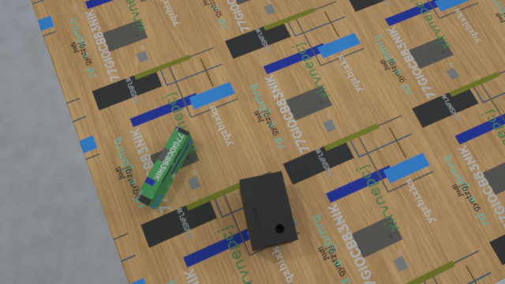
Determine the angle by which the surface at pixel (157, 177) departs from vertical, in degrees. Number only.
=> 89
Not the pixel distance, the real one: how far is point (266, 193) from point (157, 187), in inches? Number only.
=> 5.5
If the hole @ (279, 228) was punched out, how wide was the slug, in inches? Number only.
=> 0.4
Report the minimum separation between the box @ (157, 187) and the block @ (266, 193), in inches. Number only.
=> 3.5
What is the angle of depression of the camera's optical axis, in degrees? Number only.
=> 73
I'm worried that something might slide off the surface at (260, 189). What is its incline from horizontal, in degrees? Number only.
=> 0
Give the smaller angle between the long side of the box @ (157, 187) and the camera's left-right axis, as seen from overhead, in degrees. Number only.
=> 64
